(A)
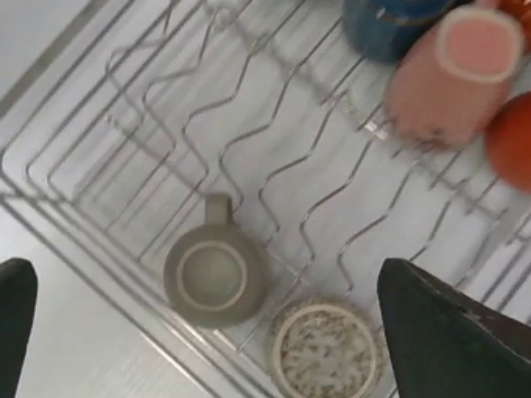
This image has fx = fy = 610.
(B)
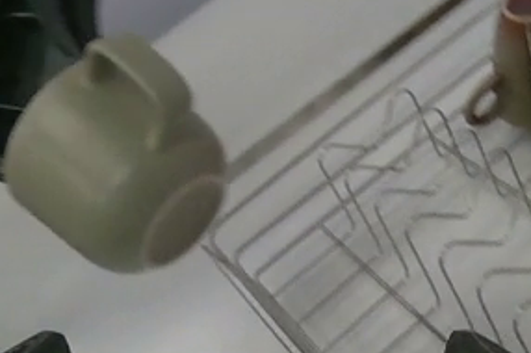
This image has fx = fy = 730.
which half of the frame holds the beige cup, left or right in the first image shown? Right
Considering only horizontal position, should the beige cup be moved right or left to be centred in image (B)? Right
